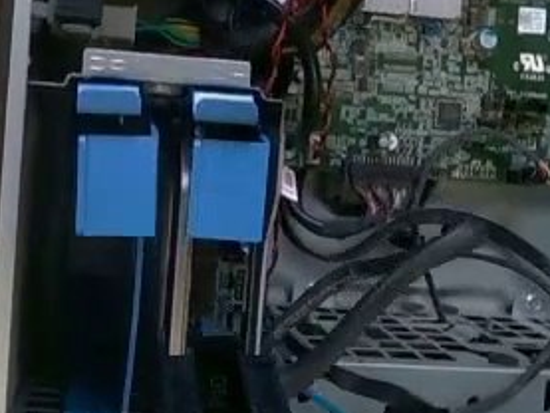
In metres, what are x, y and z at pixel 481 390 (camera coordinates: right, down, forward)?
(0.071, 0.064, 0.293)

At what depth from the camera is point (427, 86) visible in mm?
361

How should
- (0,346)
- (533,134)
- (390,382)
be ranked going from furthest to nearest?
(533,134)
(390,382)
(0,346)

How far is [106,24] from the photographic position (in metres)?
0.24

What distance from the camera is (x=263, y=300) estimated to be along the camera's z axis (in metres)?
0.22

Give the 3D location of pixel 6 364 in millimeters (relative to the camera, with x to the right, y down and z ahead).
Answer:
(-66, 39, 188)

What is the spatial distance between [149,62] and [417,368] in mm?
151

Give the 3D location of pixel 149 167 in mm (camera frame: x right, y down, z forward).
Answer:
(-33, -10, 202)

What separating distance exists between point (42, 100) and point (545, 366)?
0.20m

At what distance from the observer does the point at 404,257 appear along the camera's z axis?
360 mm

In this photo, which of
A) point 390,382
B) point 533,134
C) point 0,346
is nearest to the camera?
point 0,346

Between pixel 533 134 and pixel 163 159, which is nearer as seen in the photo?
pixel 163 159

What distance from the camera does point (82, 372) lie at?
295 millimetres

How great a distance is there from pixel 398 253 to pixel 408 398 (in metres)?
0.10

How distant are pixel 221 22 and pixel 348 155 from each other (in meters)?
0.10

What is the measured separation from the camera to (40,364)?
1.000 ft

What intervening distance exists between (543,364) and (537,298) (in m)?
0.10

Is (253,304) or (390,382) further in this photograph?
(390,382)

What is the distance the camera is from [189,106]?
0.667ft

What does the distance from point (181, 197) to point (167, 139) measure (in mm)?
16

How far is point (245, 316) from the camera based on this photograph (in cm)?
21.9

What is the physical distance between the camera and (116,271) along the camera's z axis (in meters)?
0.34

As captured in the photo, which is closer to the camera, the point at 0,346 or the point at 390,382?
the point at 0,346
